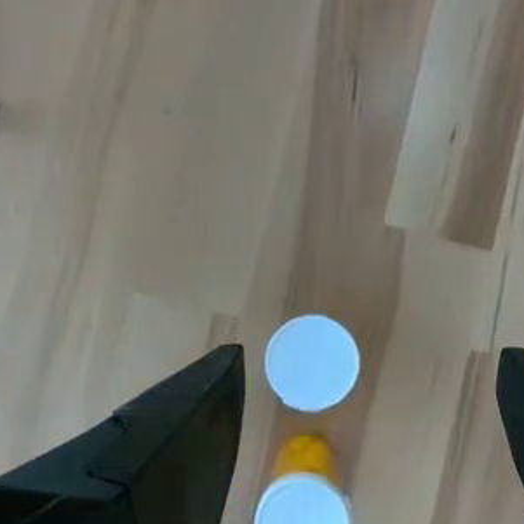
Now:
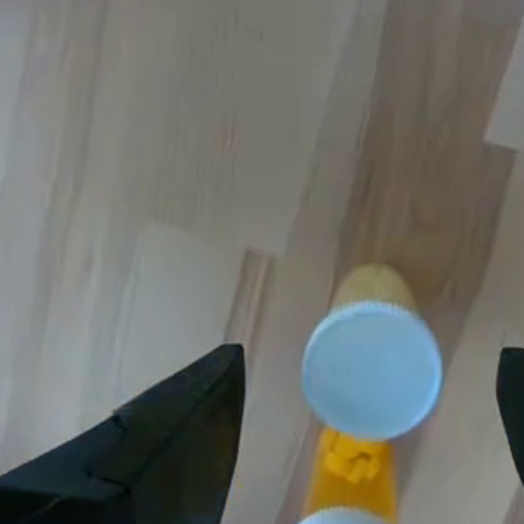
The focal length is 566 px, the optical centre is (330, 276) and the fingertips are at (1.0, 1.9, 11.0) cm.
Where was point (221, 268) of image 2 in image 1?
[193, 329]
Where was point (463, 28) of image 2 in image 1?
[363, 150]
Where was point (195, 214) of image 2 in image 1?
[172, 288]
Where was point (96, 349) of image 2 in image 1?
[89, 398]
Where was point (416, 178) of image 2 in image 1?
[338, 254]
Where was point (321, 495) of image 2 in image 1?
[286, 463]
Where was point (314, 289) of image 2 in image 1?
[266, 343]
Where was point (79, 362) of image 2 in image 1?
[73, 410]
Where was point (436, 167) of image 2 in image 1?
[351, 245]
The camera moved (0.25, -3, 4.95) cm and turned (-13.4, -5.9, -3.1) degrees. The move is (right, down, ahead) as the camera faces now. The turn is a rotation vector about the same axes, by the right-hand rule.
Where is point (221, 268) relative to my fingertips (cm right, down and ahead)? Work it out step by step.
Match in image 1: (193, 329)
Lens distortion: small
With the camera's turn undone = (193, 329) rotated by (13.4, 5.9, 3.1) degrees = (254, 190)
Parallax in y = 190 - 268 = -78 px
Pixels from centre = 190 - 276 = -86 px
Depth = (focal length × move down - pixels from centre × move ahead) / parallax = (566 × (-3) - (-86) × 4.95) / (-78) = (-1698 - (-425.7)) / (-78) = -1272.3 / (-78) = 16.3 cm
Right of the camera = (x - centre x) × depth / focal length = (221 - 330) × 16.3 / 566 = -3.1 cm
Down from the camera = (y - centre y) × depth / focal length = (268 - 276) × 16.3 / 566 = -0.2 cm
Offset = (right, down, depth) - fingertips = (-3.1, -0.2, 16.3) - (1.0, 1.9, 11.0) = (-4.1, -2.1, 5.3) cm
Is that point where the fingertips would close? no
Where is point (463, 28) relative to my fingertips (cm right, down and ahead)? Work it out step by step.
Match in image 1: (363, 150)
Lens distortion: small, but the shift is too small to rely on once the turn is undone
Depth ≈ 14.4 cm
Right of the camera = (x - centre x) × depth / focal length = (463 - 330) × 14.4 / 566 = 3.4 cm
Down from the camera = (y - centre y) × depth / focal length = (28 - 276) × 14.4 / 566 = -6.3 cm
Offset = (right, down, depth) - fingertips = (3.4, -6.3, 14.4) - (1.0, 1.9, 11.0) = (2.4, -8.2, 3.4) cm
Is that point where the fingertips would close? no
